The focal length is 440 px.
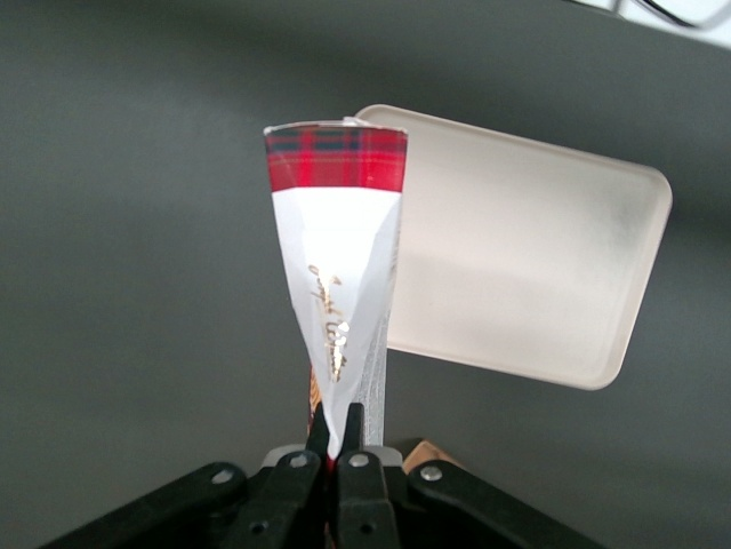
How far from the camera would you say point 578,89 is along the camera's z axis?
1.612 ft

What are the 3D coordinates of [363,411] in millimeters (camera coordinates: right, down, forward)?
(-2, 45, 153)

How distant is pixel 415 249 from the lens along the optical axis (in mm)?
512

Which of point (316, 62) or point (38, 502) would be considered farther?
point (38, 502)

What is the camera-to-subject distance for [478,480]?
10.7 centimetres

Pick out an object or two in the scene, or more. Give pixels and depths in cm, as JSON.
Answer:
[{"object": "tray", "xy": [525, 263], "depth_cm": 51.8}, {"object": "cookie box", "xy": [339, 253], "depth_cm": 13.0}]

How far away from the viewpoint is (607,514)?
0.569 meters

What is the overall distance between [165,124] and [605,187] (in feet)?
1.648

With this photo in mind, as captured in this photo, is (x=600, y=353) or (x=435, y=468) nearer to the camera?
(x=435, y=468)

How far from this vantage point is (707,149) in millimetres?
504

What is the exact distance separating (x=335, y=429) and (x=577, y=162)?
47.9cm

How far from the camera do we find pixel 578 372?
21.23 inches

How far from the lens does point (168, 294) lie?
51.3 cm

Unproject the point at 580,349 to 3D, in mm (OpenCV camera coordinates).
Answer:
(257, 83, 535)

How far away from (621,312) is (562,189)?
0.548 feet

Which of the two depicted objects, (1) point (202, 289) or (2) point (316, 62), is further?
(1) point (202, 289)

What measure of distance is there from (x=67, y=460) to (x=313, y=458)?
0.576 m

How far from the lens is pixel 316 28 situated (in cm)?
47.5
